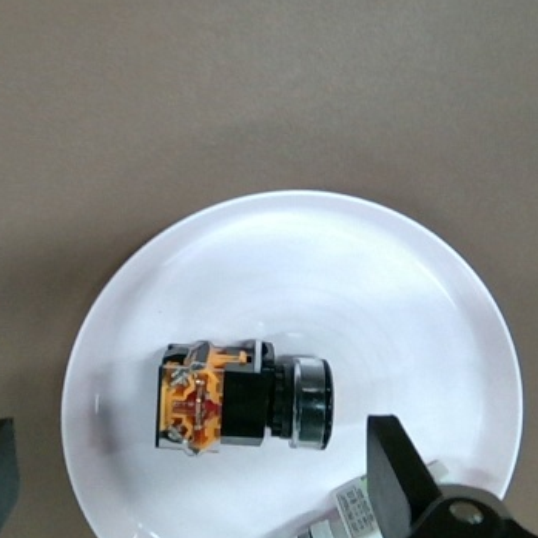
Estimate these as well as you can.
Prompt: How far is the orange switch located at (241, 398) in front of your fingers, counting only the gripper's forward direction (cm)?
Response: 5.7 centimeters

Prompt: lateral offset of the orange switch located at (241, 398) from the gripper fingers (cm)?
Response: right: 1.6 centimeters

